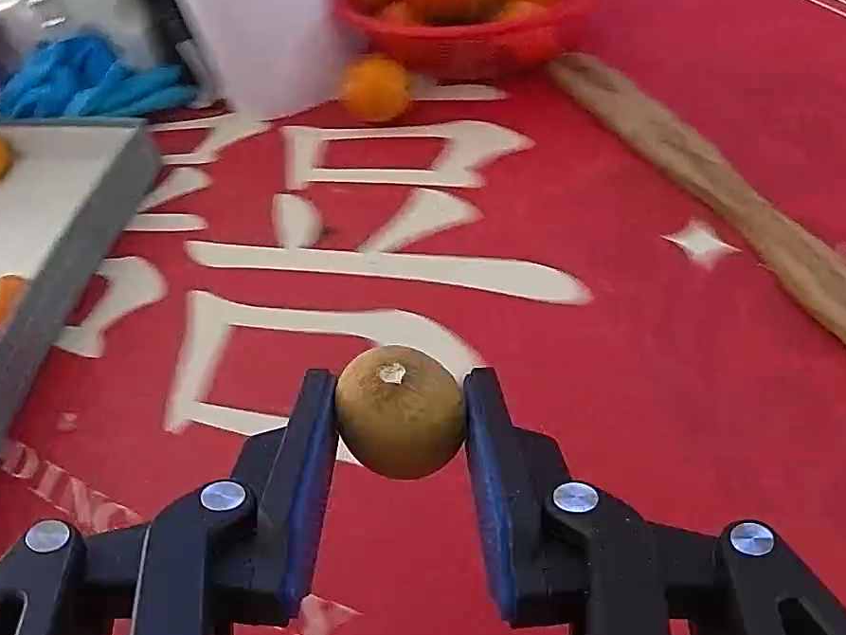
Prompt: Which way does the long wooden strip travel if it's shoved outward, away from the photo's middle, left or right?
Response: right

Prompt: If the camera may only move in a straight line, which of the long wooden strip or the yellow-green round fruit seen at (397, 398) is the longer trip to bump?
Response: the long wooden strip

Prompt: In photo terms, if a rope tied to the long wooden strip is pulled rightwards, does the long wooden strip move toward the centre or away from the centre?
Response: away from the centre

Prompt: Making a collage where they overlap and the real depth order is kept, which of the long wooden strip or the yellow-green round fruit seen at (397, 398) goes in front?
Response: the yellow-green round fruit

